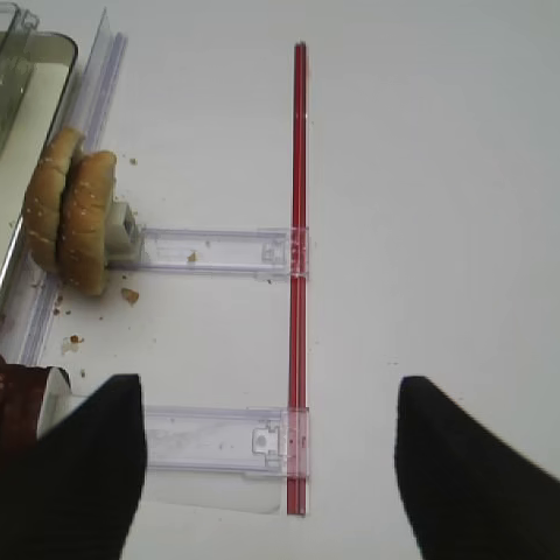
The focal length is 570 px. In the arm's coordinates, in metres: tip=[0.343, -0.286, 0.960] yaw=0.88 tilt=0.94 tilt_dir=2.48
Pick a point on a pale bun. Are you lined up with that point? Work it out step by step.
Pale bun: pixel (43, 195)
Spot straight below the gripper: (282, 541)
Gap right in the picture ≈ -0.130 m
Gap up in the picture ≈ 0.161 m
Picture right, in the arm's axes = (cos(yaw), sin(yaw)) = (cos(0.88), sin(0.88)) = (0.637, 0.771)
Picture up, in the arm's axes = (-sin(yaw), cos(yaw)) = (-0.771, 0.637)
Move = gap right · picture right + gap up · picture up = -0.130 · (0.637, 0.771) + 0.161 · (-0.771, 0.637) = (-0.207, 0.002) m
New position = tip + move = (0.343, -0.286) + (-0.207, 0.002) = (0.136, -0.284) m
Length of the move = √((-0.207)² + 0.002²) = 0.207 m
Lined up (within 0.02 m)? 0.207 ≥ 0.02, so no
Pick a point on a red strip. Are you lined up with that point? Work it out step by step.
Red strip: pixel (295, 484)
Spot straight below the gripper: (282, 541)
Gap right in the picture ≈ 0.007 m
Gap up in the picture ≈ 0.028 m
Picture right, in the arm's axes = (cos(yaw), sin(yaw)) = (cos(0.88), sin(0.88)) = (0.637, 0.771)
Picture up, in the arm's axes = (-sin(yaw), cos(yaw)) = (-0.771, 0.637)
Move = gap right · picture right + gap up · picture up = 0.007 · (0.637, 0.771) + 0.028 · (-0.771, 0.637) = (-0.017, 0.023) m
New position = tip + move = (0.343, -0.286) + (-0.017, 0.023) = (0.326, -0.263) m
Length of the move = √((-0.017)² + 0.023²) = 0.029 m
Lined up (within 0.02 m)? 0.029 ≥ 0.02, so no
